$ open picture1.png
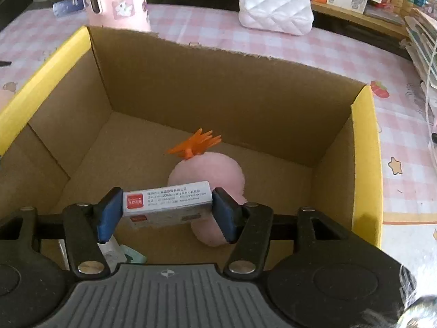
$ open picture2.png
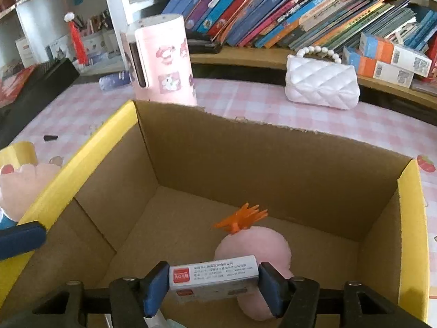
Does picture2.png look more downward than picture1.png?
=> No.
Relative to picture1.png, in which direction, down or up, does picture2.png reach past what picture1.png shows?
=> Up.
